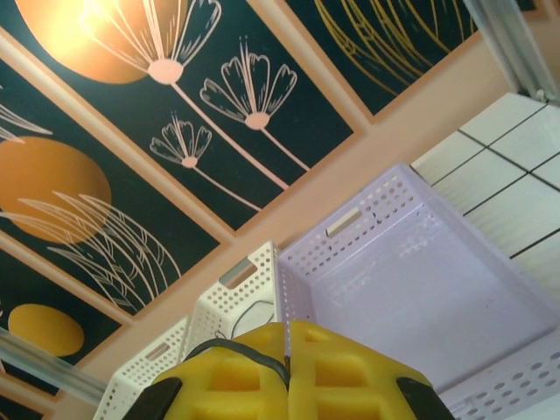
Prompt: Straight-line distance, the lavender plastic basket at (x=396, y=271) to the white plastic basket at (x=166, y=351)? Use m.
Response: About 0.50 metres.

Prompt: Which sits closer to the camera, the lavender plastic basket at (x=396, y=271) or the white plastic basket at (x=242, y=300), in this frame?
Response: The lavender plastic basket.

